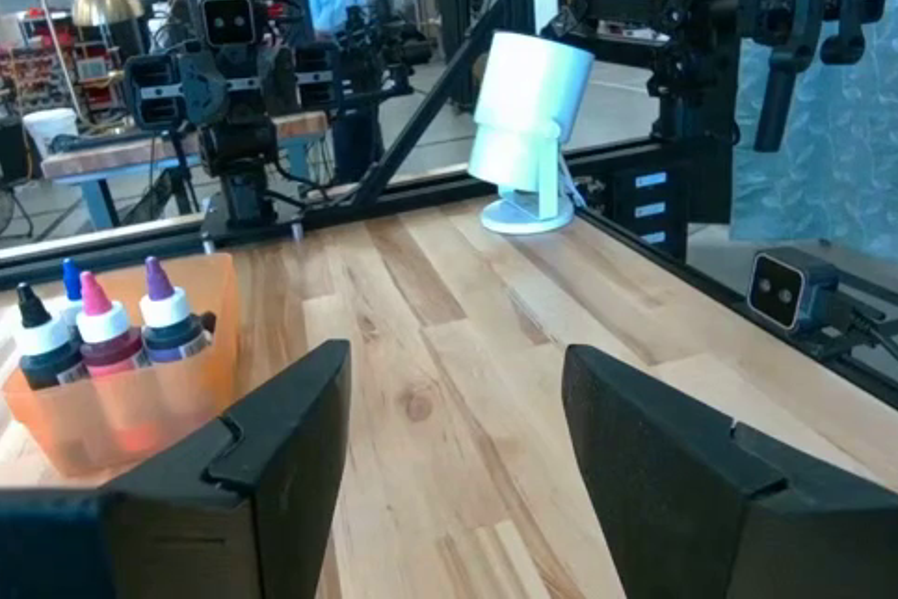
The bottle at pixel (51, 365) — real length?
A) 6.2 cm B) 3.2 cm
A) 6.2 cm

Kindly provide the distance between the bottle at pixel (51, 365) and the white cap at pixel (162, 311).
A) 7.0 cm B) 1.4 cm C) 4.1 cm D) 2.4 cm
A) 7.0 cm

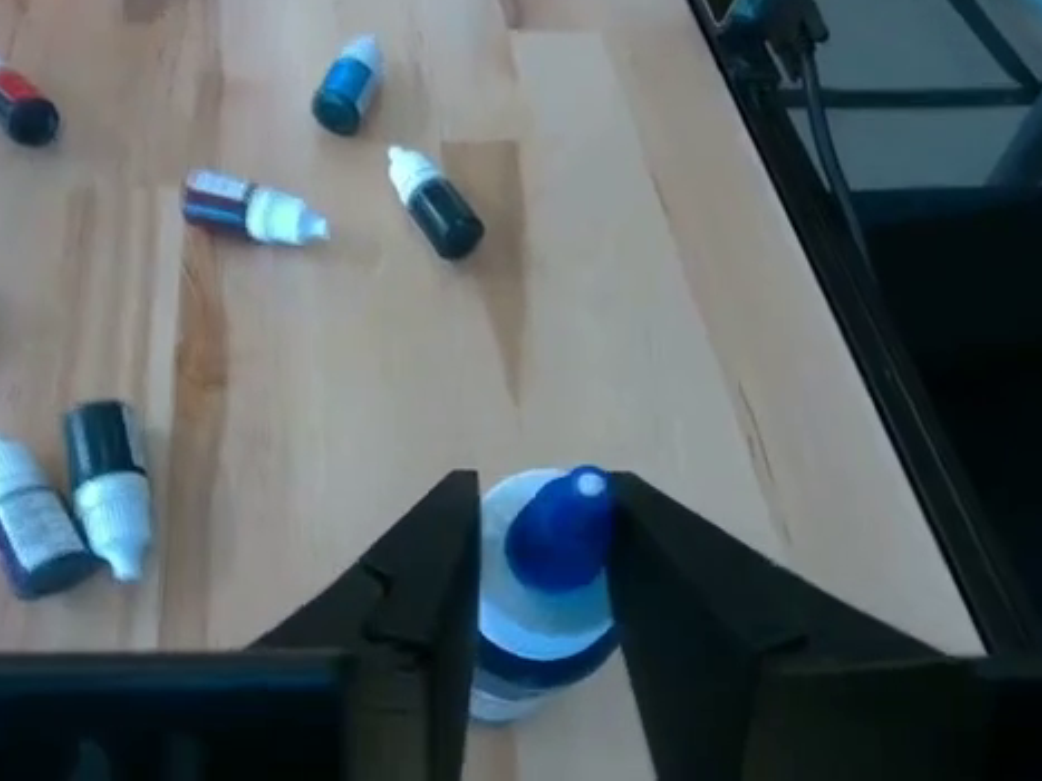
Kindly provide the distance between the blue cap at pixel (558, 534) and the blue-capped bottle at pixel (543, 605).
1.3 cm

